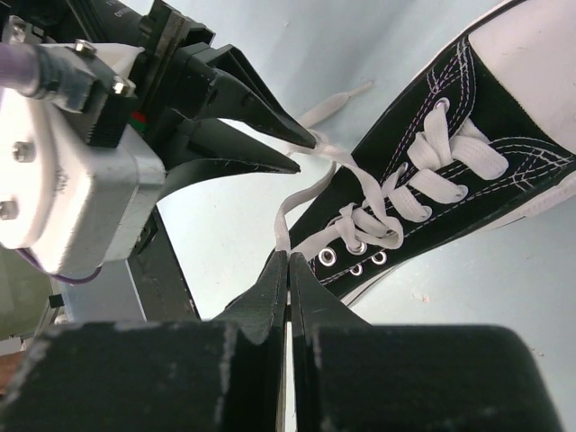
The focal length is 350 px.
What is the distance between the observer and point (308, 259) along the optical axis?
17.6cm

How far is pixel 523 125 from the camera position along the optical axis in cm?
13.3

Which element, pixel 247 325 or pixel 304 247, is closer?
pixel 247 325

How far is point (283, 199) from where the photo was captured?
0.952 feet

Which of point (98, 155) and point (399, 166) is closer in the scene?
point (98, 155)

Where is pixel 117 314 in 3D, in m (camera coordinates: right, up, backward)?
(-0.280, -0.154, -0.560)

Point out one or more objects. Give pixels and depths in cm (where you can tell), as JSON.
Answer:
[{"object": "laces", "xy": [433, 171]}, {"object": "shoe", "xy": [468, 116], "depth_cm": 14.8}]

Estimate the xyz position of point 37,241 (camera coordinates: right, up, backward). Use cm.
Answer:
(-7.0, -0.6, -9.6)

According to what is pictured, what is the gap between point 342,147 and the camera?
247 mm

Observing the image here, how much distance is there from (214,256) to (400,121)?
24.6 centimetres

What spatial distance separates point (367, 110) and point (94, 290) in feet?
1.99

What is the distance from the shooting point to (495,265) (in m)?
0.18

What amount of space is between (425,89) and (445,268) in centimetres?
10.1

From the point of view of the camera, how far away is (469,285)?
195 mm

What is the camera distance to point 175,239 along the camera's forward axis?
42.0 centimetres

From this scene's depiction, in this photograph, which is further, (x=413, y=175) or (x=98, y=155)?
(x=413, y=175)

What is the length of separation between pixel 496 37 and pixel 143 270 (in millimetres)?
464

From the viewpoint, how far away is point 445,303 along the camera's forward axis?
0.673 ft
